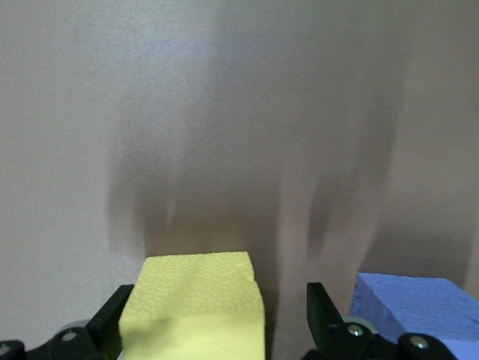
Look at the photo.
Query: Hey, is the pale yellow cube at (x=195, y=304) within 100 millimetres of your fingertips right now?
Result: Yes
